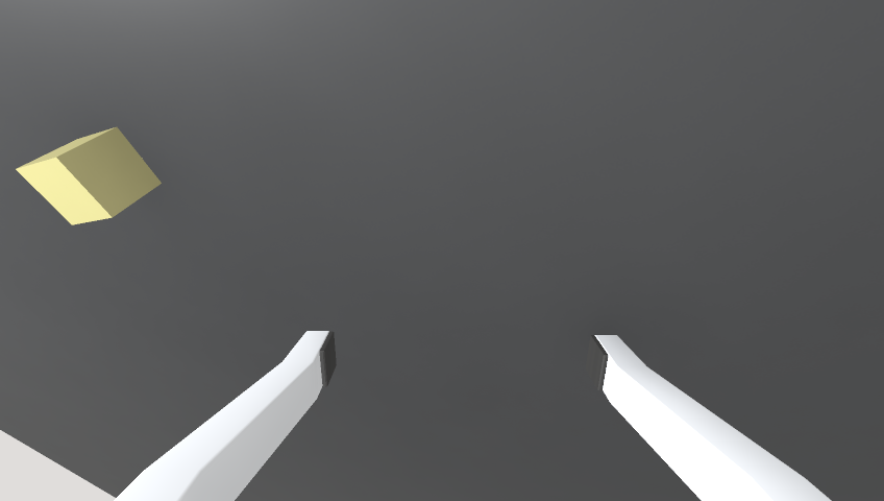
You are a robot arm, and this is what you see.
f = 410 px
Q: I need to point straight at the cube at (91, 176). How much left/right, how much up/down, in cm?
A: 14.2 to the left and 7.2 up
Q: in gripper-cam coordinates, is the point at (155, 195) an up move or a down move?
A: up
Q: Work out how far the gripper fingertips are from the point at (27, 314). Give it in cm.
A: 34.3
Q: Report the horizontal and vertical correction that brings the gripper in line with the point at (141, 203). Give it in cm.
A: 15.0 to the left and 5.5 up
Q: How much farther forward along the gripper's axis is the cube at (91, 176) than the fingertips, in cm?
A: 0.5
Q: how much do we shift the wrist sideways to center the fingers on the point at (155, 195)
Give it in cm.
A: 13.9 to the left
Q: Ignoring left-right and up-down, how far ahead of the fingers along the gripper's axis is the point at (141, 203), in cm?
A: 3.8
